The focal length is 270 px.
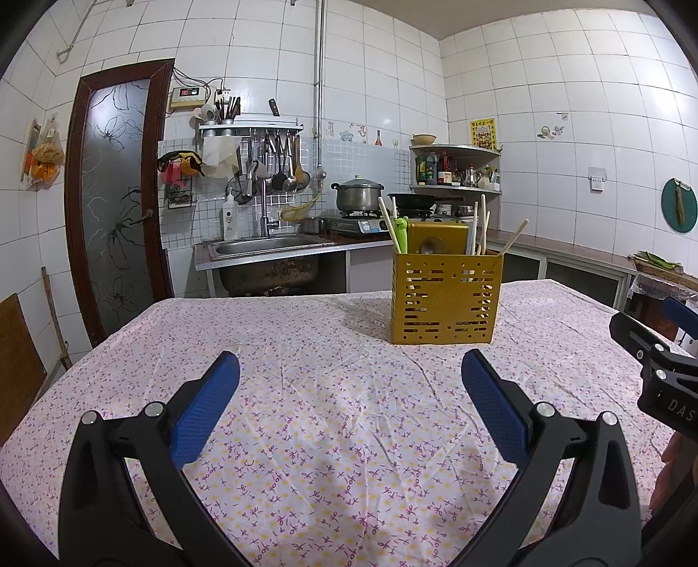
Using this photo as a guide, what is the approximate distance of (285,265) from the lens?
108.0cm

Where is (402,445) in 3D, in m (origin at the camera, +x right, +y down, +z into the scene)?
(0.046, 0.144, 0.196)

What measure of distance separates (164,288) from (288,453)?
145.1cm

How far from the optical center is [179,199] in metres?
1.045

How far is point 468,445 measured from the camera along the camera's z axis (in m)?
0.185

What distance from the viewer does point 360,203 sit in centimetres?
135.5

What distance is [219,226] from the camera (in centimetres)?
134.9

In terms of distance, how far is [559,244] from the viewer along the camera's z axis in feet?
4.299

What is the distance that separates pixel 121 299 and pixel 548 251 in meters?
2.377

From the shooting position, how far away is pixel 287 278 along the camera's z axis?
1.103 metres

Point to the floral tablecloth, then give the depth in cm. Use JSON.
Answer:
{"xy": [330, 418], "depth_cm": 23.2}

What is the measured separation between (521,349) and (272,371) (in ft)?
1.130

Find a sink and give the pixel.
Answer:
(266,246)

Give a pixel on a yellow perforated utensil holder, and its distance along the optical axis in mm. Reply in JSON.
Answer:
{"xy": [446, 298], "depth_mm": 346}

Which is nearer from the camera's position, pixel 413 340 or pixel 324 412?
pixel 324 412

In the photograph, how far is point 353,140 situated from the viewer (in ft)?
5.457

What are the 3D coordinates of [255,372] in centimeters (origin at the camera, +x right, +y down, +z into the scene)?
(-11.3, 11.4, 30.0)

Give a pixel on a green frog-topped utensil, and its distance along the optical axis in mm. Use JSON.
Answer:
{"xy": [401, 233], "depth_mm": 385}

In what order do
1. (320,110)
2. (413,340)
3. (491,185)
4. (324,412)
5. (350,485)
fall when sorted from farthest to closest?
(491,185)
(320,110)
(413,340)
(324,412)
(350,485)

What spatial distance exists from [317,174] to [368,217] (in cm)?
44.9

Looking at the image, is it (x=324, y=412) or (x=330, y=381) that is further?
(x=330, y=381)
